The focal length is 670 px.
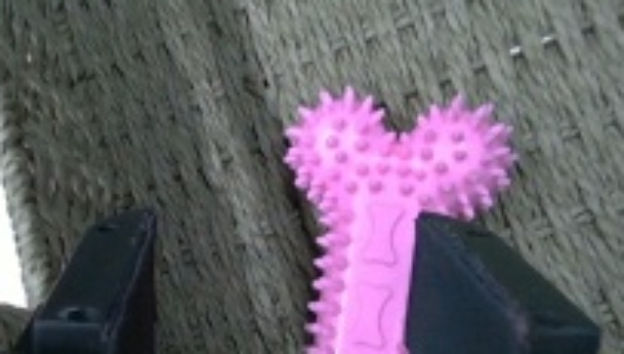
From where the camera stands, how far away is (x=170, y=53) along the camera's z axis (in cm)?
21.5

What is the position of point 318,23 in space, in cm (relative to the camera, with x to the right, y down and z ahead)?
(0.1, -4.8, 21.3)

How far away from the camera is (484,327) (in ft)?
0.268

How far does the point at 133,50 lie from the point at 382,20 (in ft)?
0.262

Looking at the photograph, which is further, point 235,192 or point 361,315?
point 235,192

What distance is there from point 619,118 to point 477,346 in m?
0.136

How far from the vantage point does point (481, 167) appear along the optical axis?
0.172 meters

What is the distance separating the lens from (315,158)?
17.7 cm

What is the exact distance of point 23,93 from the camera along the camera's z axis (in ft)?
0.510

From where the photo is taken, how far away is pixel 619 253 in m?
0.191

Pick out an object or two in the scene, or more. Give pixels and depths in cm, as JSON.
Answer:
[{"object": "spiky pink bone-shaped toy", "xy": [373, 318], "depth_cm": 16.4}]

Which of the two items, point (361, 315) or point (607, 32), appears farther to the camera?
point (607, 32)

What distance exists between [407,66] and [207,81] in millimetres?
61

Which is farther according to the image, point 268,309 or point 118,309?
point 268,309

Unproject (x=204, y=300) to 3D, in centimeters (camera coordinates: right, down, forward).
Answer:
(-3.3, 3.7, 19.8)

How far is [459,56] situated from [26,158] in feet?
0.418

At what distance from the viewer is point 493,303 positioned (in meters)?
0.080

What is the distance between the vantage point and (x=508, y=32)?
8.16 inches
